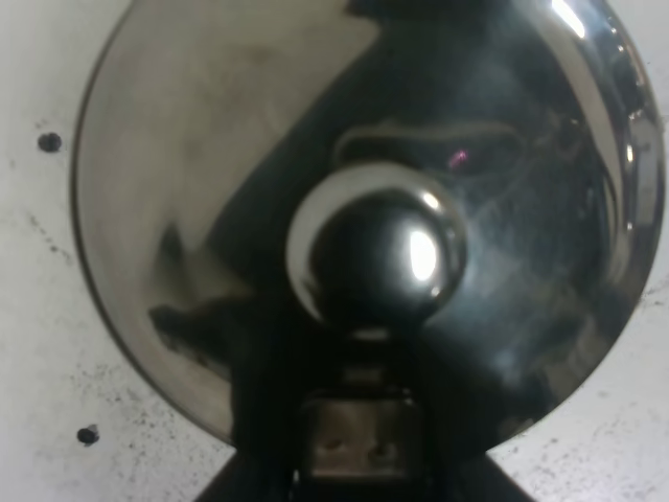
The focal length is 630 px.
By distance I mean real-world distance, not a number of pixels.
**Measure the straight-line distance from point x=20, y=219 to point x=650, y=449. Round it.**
That's roughly 24 centimeters.

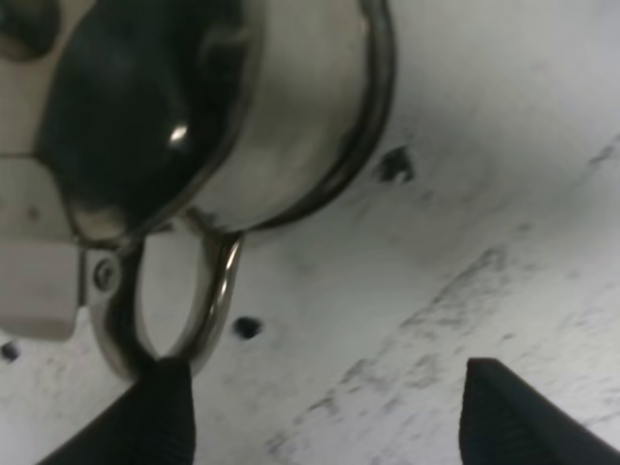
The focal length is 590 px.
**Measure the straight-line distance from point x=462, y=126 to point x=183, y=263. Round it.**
That's roughly 9 centimeters.

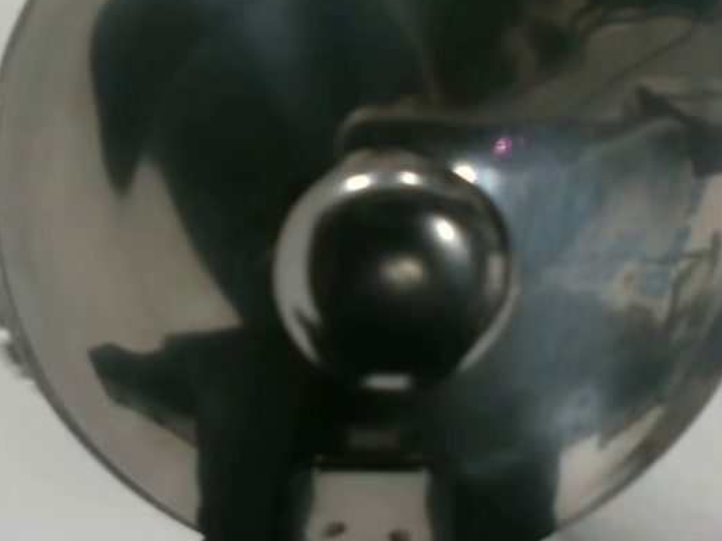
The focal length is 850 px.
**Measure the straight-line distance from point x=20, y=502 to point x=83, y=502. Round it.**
That's roughly 4 centimeters.

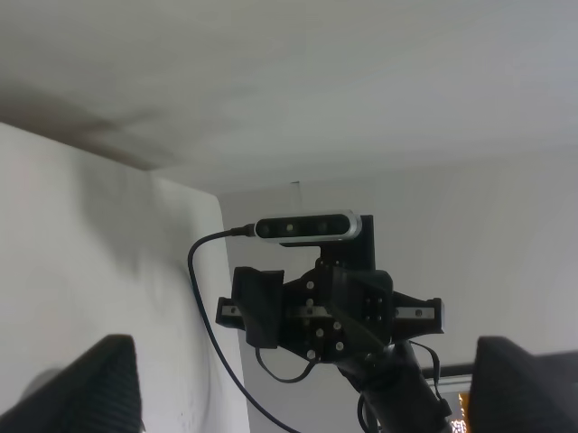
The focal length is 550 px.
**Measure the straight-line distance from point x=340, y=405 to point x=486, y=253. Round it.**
That's roughly 38 centimeters.

